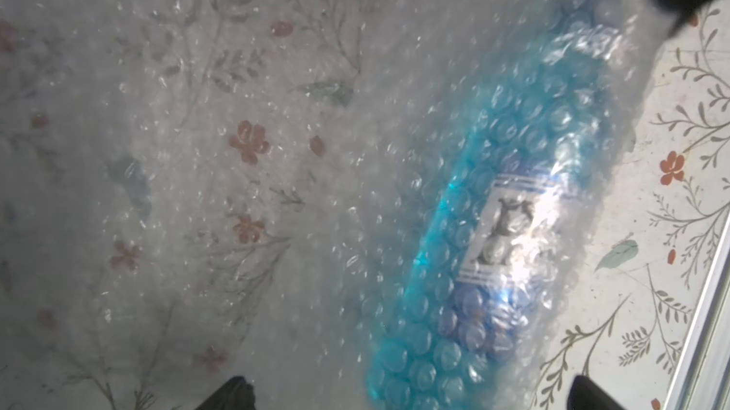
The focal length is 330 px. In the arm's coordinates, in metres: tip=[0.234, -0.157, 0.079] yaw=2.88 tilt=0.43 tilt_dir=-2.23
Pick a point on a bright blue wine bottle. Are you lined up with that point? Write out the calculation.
Bright blue wine bottle: at (485, 239)
Going straight down, the gripper lands at: (383, 307)
Error right in the image ≈ 0.032 m
Error up in the image ≈ 0.038 m
Image right, in the arm's axes = (cos(yaw), sin(yaw)) = (cos(2.88), sin(2.88)) = (-0.966, 0.259)
Image up, in the arm's axes = (-sin(yaw), cos(yaw)) = (-0.259, -0.966)
Move = error right × image right + error up × image up = 0.032 × (-0.966, 0.259) + 0.038 × (-0.259, -0.966) = (-0.041, -0.028) m
Goal = tip + move = (0.234, -0.157) + (-0.041, -0.028) = (0.193, -0.185) m
Distance to move = √((-0.041)² + (-0.028)²) = 0.050 m
Lined up (within 0.02 m)? 0.050 ≥ 0.02, so no
